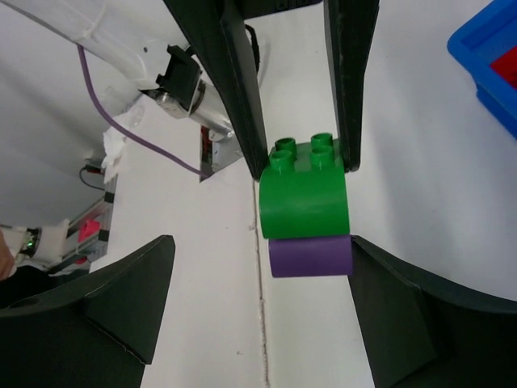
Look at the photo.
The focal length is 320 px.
Measure the width of the green brick from the image.

3.1 centimeters

How far off is the green brick from whoever took this picture?

11.3 centimeters

How far is the blue tray from where the picture was taken?

24.2 centimeters

